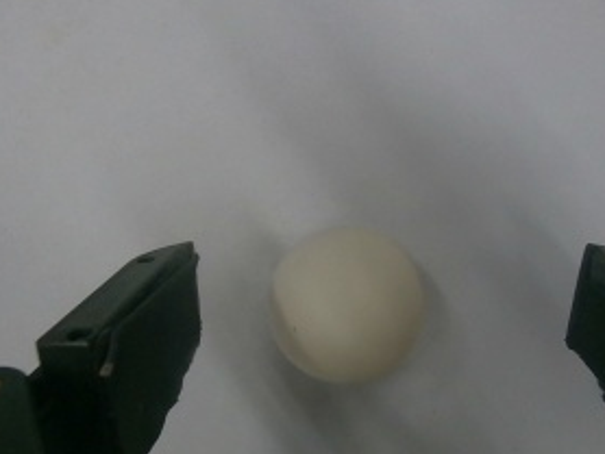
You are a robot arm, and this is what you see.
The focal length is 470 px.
To grasp the ping-pong ball at 349,292, what opening width is needed?
A) 0.157 m
B) 0.017 m
C) 0.075 m
D) 0.036 m
=> D
Looking at this photo, what's the depth of the ping-pong ball at 349,292?
A) 0.310 m
B) 0.182 m
C) 0.107 m
=> C
